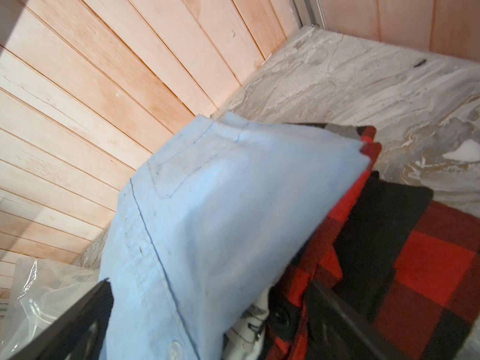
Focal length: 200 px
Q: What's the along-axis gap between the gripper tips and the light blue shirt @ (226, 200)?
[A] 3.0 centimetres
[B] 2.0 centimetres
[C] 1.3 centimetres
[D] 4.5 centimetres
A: D
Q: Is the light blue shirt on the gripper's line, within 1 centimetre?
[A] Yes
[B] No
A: B
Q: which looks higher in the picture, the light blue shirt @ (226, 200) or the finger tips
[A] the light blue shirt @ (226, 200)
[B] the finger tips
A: A
